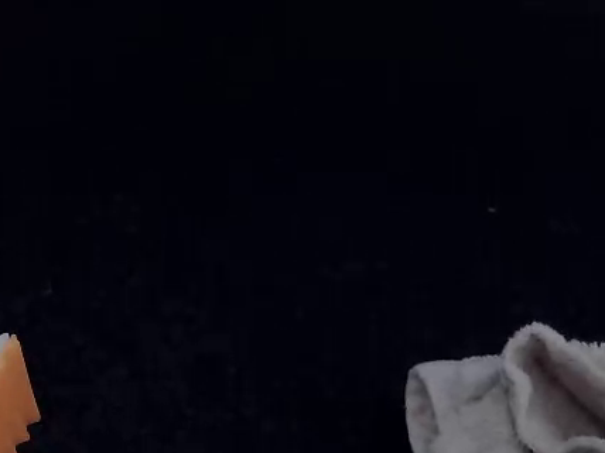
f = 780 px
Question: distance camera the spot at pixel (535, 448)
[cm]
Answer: The range from the camera to the spot at pixel (535, 448) is 19.9 cm.

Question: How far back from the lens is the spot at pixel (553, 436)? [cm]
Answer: Measured from the camera, the spot at pixel (553, 436) is 20.2 cm away.

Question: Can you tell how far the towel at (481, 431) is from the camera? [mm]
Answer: Along the camera's viewing axis, the towel at (481, 431) is 212 mm out.

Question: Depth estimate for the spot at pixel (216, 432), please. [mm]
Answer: The spot at pixel (216, 432) has a depth from the camera of 233 mm.

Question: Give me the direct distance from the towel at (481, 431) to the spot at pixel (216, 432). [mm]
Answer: The Euclidean distance from the towel at (481, 431) to the spot at pixel (216, 432) measures 81 mm.

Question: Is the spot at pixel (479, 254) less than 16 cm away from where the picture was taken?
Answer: No.

